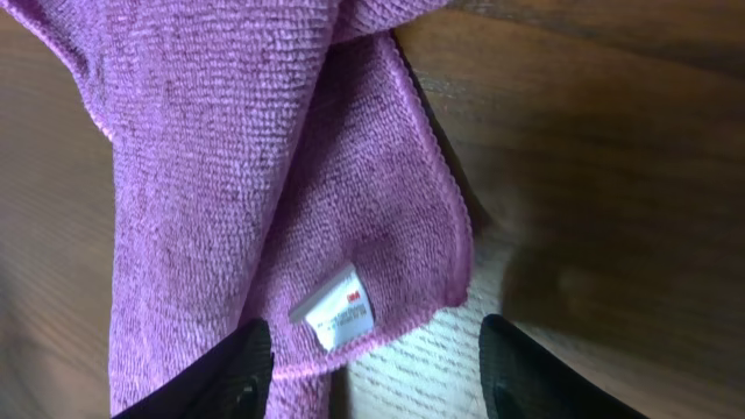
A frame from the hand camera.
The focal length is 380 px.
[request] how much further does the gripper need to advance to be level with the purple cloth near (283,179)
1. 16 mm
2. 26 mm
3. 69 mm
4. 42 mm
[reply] 2.
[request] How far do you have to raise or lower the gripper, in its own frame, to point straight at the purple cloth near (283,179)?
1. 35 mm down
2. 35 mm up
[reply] 2.
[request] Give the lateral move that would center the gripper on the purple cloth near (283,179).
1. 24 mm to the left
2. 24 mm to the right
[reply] 1.
